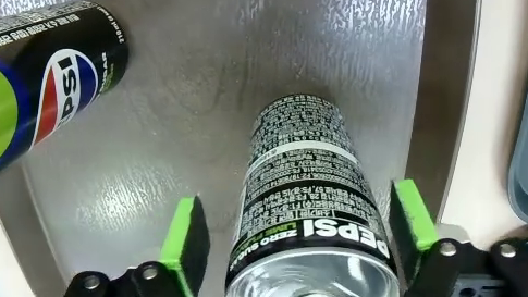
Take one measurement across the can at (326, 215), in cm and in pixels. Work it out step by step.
Physical size ≈ 4.6 cm
Edges: (238, 215), (379, 215)
Apparent size = 379 − 238 = 141 px
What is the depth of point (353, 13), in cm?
18.7
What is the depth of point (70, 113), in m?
0.142
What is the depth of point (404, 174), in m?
0.220
